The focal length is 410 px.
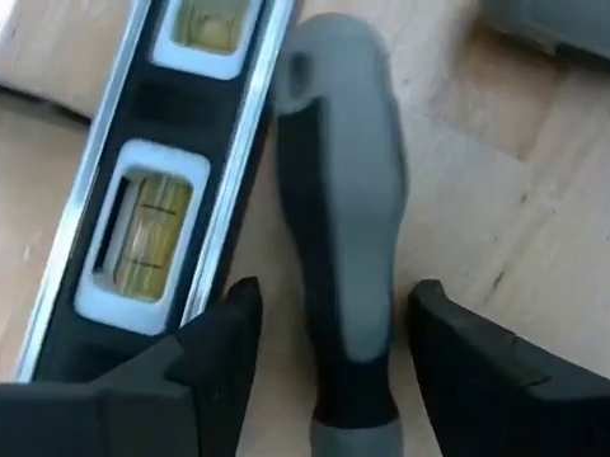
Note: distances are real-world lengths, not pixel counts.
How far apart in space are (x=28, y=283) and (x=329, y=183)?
0.08 meters

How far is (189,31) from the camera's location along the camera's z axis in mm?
90

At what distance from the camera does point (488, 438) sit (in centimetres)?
6.8

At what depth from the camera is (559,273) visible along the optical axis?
97 mm

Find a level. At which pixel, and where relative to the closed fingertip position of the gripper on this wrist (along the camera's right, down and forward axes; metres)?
(163,179), offset (-0.039, -0.030, -0.021)

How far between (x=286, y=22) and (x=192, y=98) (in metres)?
0.03

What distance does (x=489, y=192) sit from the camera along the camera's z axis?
0.10m

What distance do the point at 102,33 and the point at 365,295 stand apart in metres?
0.09

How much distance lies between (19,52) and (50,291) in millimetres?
64

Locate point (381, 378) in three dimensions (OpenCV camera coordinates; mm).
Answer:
(16, 32, 87)

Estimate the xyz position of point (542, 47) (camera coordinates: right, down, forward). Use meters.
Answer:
(0.057, -0.044, 0.100)

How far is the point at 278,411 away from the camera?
95 mm

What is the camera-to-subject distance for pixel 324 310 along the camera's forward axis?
87 millimetres

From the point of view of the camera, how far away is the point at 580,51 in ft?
0.32

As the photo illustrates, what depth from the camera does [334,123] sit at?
84mm
